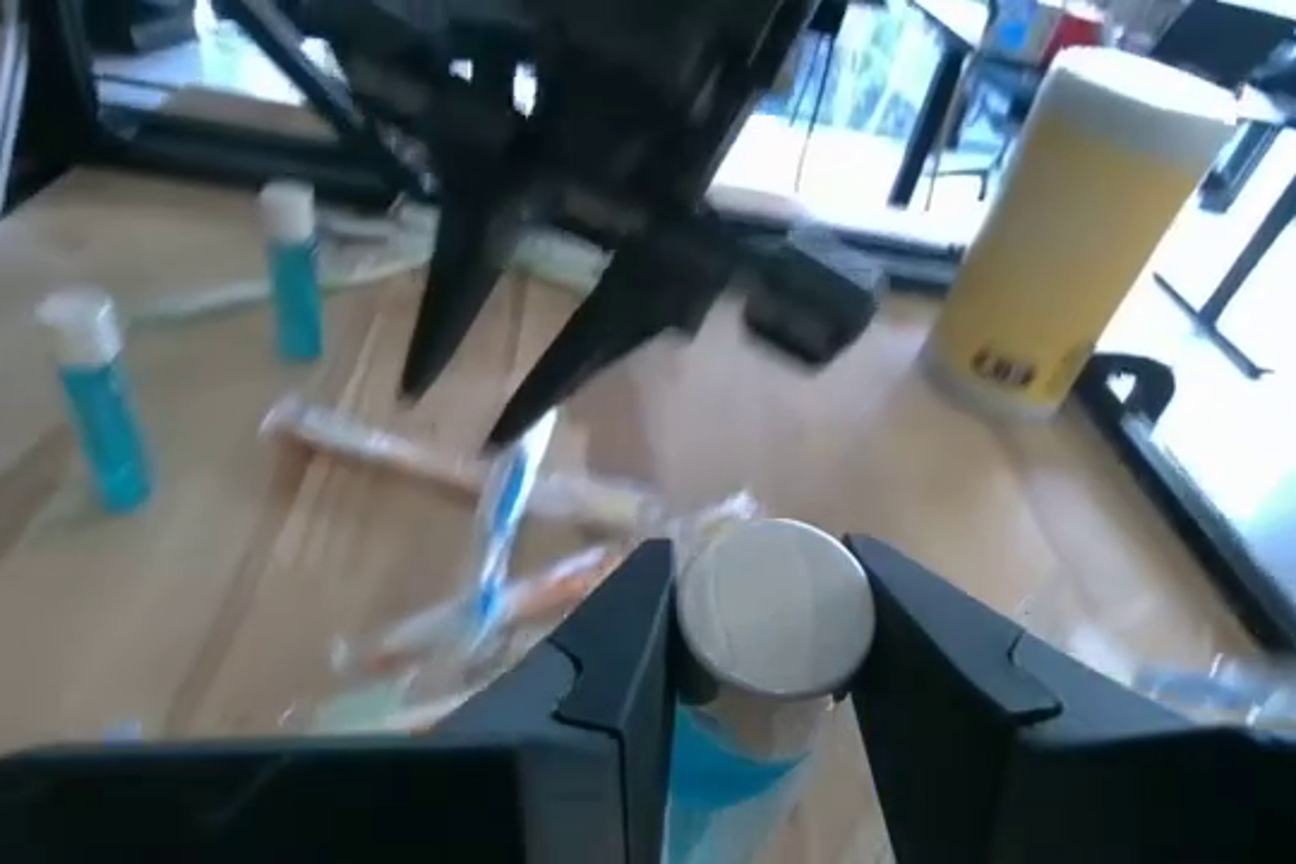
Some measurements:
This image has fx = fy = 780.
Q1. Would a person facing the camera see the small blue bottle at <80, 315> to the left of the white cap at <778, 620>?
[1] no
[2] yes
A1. [1]

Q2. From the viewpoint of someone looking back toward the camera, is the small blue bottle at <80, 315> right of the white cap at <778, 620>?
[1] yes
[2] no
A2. [1]

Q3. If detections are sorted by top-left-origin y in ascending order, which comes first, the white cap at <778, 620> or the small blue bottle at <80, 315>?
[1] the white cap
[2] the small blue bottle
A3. [2]

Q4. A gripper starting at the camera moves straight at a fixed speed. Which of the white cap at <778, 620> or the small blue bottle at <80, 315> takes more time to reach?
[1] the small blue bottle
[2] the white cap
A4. [1]

